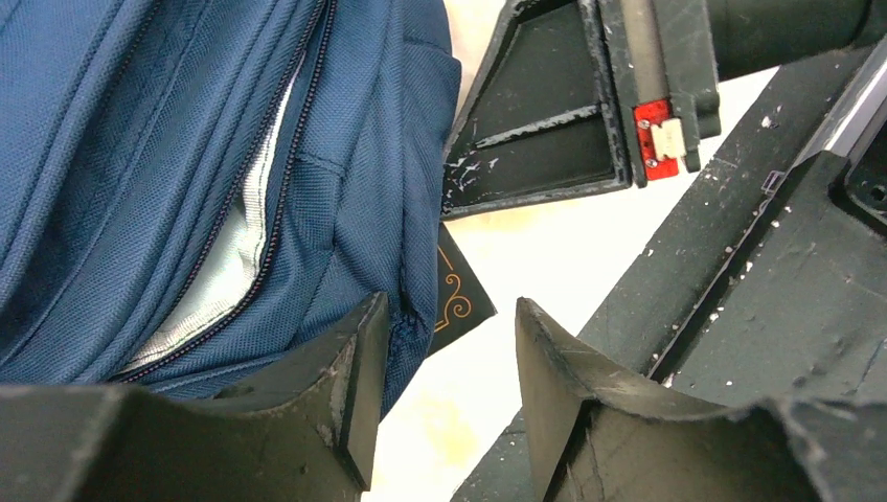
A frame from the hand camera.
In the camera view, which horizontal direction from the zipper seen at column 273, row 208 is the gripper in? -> right
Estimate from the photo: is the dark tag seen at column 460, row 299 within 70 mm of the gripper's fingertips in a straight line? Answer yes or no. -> yes
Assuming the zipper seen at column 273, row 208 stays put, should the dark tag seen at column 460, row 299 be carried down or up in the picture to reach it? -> up
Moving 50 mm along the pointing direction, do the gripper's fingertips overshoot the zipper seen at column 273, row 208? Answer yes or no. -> yes
